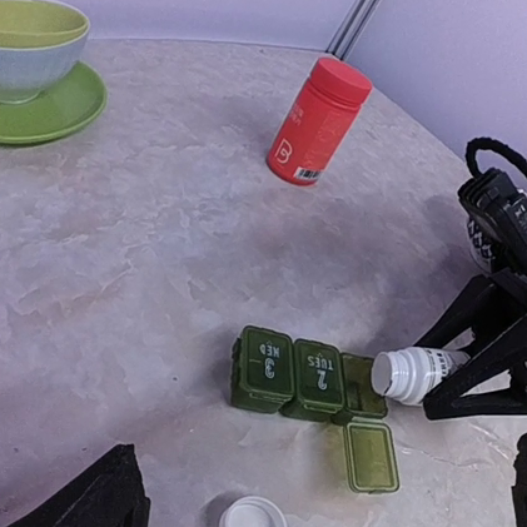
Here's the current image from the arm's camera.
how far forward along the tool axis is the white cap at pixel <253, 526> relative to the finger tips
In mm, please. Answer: 40
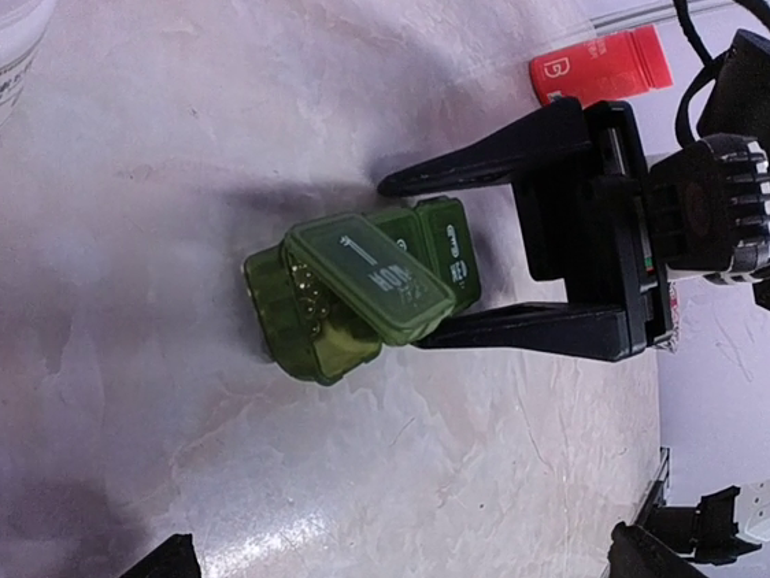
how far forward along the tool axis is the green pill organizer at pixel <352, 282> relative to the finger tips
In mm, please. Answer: 42
